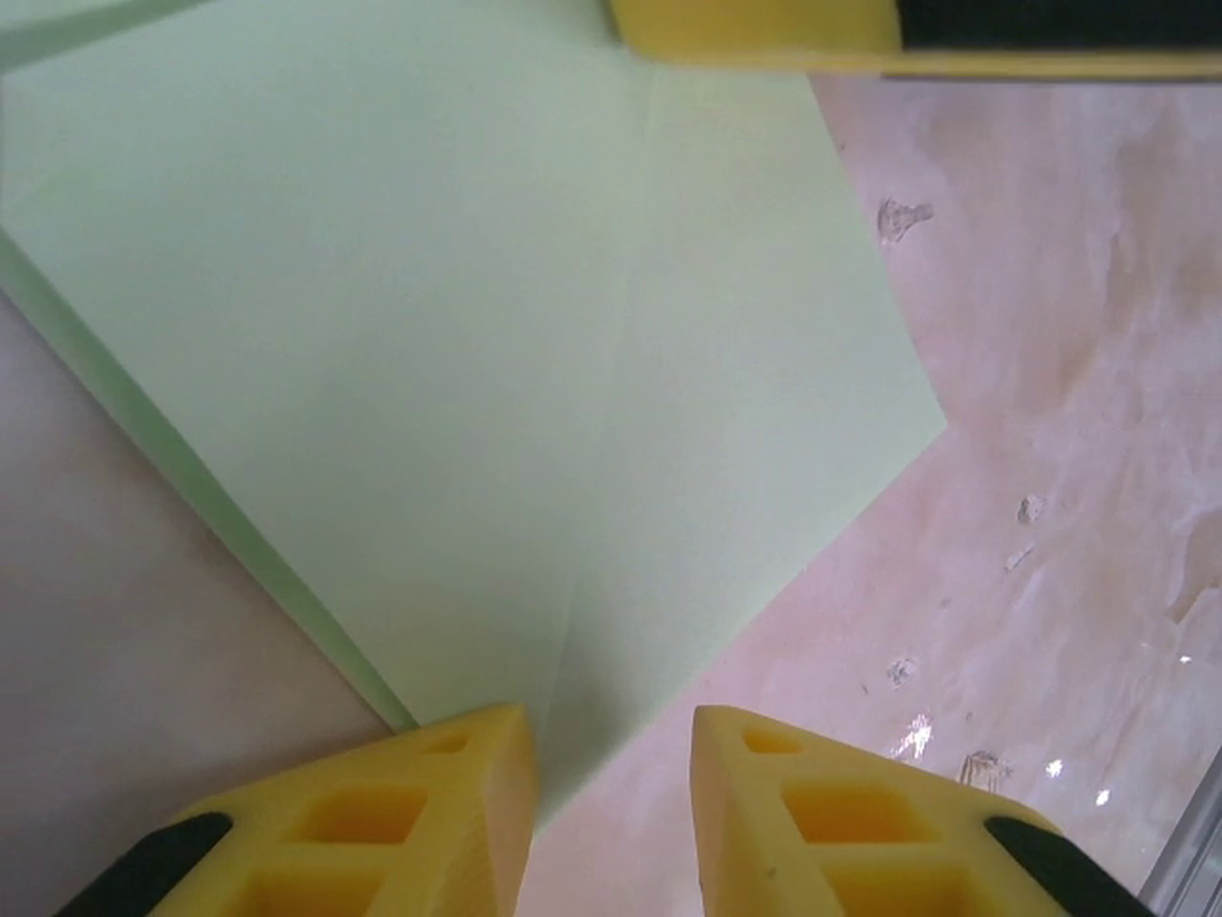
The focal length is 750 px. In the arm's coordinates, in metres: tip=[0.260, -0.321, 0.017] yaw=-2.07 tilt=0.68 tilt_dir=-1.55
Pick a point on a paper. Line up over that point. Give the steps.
Paper: at (506, 314)
Going straight down, the gripper lands at: (581, 722)
Error right in the picture ≈ -0.010 m
Error up in the picture ≈ 0.052 m
Picture right, in the arm's axes = (cos(yaw), sin(yaw)) = (cos(-2.07), sin(-2.07)) = (-0.479, -0.878)
Picture up, in the arm's axes = (-sin(yaw), cos(yaw)) = (0.878, -0.479)
Move = error right × picture right + error up × picture up = -0.010 × (-0.479, -0.878) + 0.052 × (0.878, -0.479) = (0.050, -0.016) m
Target = tip + move = (0.260, -0.321) + (0.050, -0.016) = (0.310, -0.337) m
Length of the move = √(0.050² + (-0.016)²) = 0.052 m
Lined up already (within 0.02 m)? 0.052 ≥ 0.02, so no
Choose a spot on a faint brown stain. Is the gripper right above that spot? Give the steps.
Faint brown stain: at (1203, 554)
Going straight down, the gripper lands at: (581, 722)
Error right in the picture ≈ 0.205 m
Error up in the picture ≈ -0.006 m, after correcting for the viewing angle (in raw pixels, the point is above the landing spot)
Picture right, in the arm's axes = (cos(yaw), sin(yaw)) = (cos(-2.07), sin(-2.07)) = (-0.479, -0.878)
Picture up, in the arm's axes = (-sin(yaw), cos(yaw)) = (0.878, -0.479)
Move = error right × picture right + error up × picture up = 0.205 × (-0.479, -0.878) + (-0.006) × (0.878, -0.479) = (-0.103, -0.177) m
Target = tip + move = (0.260, -0.321) + (-0.103, -0.177) = (0.157, -0.498) m
Length of the move = √((-0.103)² + (-0.177)²) = 0.205 m
Lined up (within 0.02 m)? 0.205 ≥ 0.02, so no
